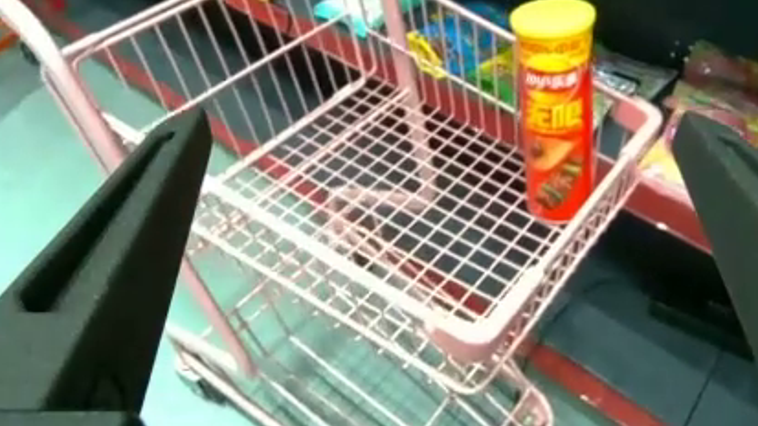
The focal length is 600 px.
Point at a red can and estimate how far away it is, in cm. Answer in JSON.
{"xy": [553, 101], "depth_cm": 51.5}
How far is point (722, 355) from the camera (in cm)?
101.1
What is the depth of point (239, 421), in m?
1.058
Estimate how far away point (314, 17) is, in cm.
106.3
